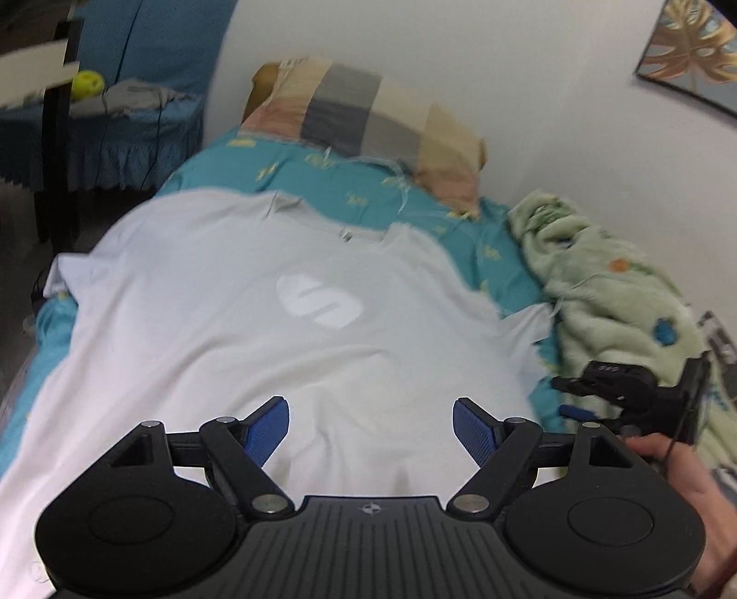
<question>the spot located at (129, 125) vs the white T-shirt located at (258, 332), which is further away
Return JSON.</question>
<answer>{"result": "spot located at (129, 125)"}</answer>
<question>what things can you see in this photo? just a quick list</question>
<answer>bed, white shirt, checked pillow, teal sheet, pale green blanket, wall picture, black grippers, a hand</answer>
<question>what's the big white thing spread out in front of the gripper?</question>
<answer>it's a white t-shirt laid out on the bed.</answer>
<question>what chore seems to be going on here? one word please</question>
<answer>folding</answer>
